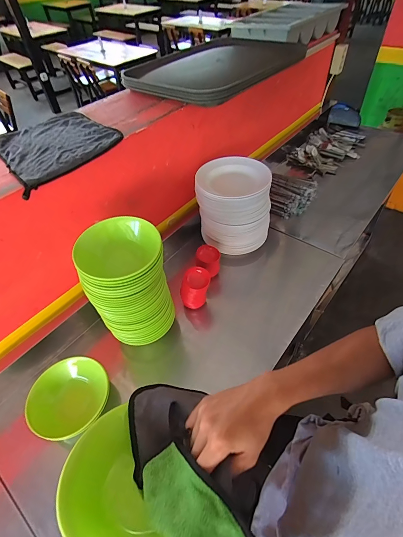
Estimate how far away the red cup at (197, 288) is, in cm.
81.7
